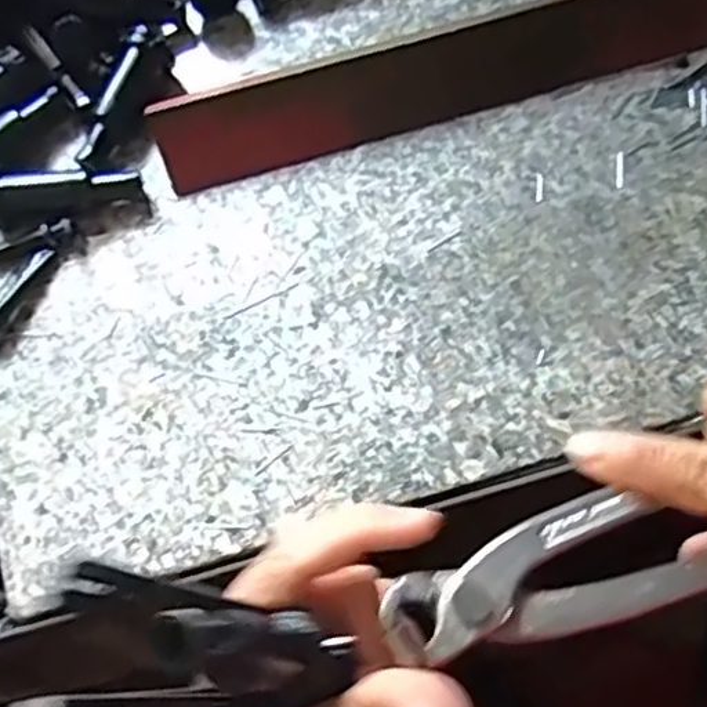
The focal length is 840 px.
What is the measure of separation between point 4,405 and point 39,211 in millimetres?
86

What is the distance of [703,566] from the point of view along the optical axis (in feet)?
0.76

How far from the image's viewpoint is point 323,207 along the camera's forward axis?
386 mm

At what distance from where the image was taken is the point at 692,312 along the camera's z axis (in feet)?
1.17

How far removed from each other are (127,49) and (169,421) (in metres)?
0.17

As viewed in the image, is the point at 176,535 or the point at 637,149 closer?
the point at 176,535

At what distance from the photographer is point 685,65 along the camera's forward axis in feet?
1.33

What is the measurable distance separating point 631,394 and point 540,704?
0.28 metres

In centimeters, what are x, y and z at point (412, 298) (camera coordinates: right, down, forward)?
(2.6, -2.2, 36.6)

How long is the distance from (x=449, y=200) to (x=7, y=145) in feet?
0.66

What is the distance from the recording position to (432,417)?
1.129 feet

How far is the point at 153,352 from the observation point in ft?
1.19

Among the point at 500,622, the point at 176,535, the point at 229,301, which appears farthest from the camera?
the point at 229,301

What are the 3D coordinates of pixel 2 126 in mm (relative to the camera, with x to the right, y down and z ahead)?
(-154, -97, 392)

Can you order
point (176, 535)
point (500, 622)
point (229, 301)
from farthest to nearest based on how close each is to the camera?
point (229, 301) > point (176, 535) > point (500, 622)

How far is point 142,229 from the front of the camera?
38.7cm

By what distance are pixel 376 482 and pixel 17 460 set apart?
147 mm

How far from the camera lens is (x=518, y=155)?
391 mm

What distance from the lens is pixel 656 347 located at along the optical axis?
351 millimetres

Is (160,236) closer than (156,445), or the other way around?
(156,445)

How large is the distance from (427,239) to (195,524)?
0.518 ft

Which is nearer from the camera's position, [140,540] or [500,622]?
[500,622]

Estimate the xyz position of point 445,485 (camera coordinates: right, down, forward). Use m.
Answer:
(0.037, 0.054, 0.333)
